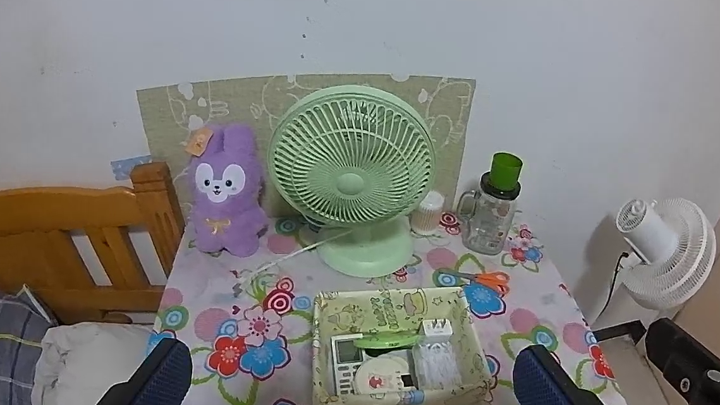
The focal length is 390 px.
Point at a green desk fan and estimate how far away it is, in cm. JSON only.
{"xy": [350, 155], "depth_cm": 45.6}
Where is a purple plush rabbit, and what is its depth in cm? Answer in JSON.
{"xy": [227, 215], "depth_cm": 63.4}
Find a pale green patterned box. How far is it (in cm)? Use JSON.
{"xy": [339, 312], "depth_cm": 51.0}
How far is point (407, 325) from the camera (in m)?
0.53
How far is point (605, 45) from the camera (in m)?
0.58
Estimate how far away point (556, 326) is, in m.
0.56
